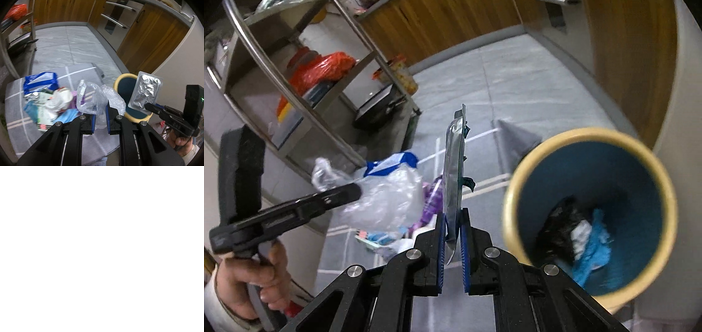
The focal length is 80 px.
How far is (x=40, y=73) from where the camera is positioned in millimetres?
243

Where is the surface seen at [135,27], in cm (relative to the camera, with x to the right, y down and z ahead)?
(28.7, -47.3, 48.2)

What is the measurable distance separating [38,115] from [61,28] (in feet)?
4.749

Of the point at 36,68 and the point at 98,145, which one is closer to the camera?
the point at 98,145

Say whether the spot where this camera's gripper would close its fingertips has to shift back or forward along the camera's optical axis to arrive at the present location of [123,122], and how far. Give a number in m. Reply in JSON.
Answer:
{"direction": "back", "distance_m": 0.062}

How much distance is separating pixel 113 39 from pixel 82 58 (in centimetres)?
39.4

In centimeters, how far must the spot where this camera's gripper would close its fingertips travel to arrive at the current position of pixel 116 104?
2.8

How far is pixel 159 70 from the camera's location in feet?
1.113

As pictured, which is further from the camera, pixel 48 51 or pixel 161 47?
pixel 48 51

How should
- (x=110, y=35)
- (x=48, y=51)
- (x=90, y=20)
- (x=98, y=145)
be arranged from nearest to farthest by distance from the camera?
(x=98, y=145)
(x=48, y=51)
(x=110, y=35)
(x=90, y=20)

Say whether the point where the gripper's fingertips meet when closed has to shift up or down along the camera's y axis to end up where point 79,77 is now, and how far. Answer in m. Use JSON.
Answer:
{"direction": "up", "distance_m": 0.060}

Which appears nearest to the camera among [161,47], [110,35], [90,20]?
[161,47]

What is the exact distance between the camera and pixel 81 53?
768 millimetres

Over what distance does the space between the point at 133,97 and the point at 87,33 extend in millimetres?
1264

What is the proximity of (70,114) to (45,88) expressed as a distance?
0.128m

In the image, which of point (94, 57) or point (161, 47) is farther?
point (94, 57)

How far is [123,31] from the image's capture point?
612 millimetres

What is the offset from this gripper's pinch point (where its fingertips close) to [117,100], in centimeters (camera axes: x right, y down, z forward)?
(3.1, -0.3, 1.1)

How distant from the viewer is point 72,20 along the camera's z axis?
1036 mm

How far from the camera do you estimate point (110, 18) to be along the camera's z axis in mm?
637

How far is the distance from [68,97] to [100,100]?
0.127m

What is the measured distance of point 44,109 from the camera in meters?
0.186

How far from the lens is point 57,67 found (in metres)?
0.588

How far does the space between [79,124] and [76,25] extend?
167.6 centimetres

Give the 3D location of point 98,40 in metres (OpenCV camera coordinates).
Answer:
(-0.037, -0.646, 1.038)

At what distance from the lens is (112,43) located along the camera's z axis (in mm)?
788

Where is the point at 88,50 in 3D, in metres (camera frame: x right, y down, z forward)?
(-0.136, -0.368, 0.824)
